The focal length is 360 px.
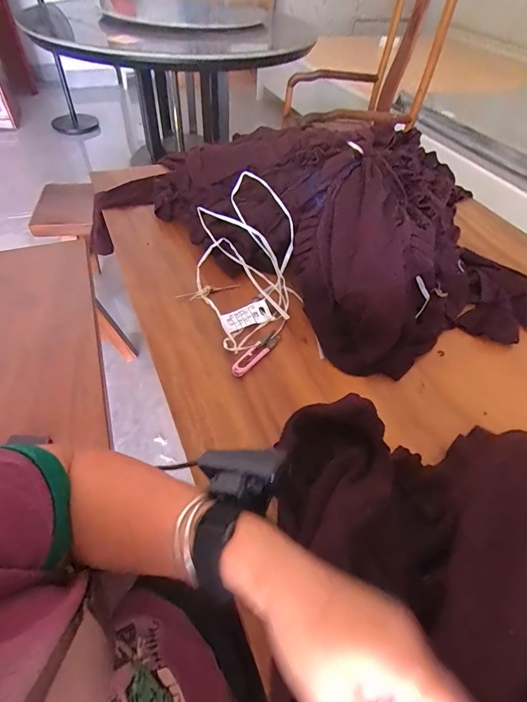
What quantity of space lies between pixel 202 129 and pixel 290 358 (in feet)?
7.51

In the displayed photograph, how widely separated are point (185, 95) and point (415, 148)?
6.114ft

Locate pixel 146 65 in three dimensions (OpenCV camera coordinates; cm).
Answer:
(-54.7, -133.5, 169.7)

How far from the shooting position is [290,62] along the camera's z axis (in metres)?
1.55

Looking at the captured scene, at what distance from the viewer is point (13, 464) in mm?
246

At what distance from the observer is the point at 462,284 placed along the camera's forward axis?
0.58 metres

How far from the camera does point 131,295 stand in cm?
60.2

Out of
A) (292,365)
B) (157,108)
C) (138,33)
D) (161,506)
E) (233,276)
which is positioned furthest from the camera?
(157,108)

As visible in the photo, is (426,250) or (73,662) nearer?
(73,662)

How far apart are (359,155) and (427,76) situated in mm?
990

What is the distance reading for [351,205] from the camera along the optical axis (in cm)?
49.2

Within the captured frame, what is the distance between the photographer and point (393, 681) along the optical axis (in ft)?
0.57

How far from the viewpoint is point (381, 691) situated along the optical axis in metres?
0.17

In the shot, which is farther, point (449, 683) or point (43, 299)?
point (43, 299)

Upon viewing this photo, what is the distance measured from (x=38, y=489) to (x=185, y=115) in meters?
2.45

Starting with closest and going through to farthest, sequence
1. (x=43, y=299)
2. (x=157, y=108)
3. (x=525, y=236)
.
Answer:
(x=525, y=236) < (x=43, y=299) < (x=157, y=108)

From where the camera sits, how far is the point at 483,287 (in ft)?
1.93

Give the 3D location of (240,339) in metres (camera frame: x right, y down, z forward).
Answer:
(-0.033, -0.017, 0.519)

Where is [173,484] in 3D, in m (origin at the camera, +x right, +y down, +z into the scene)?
(-0.070, 0.103, 0.280)

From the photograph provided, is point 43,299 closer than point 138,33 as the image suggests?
Yes

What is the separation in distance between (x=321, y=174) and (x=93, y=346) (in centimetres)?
71.8

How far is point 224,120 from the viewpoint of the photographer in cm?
209.7

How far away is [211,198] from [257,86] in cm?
165.9
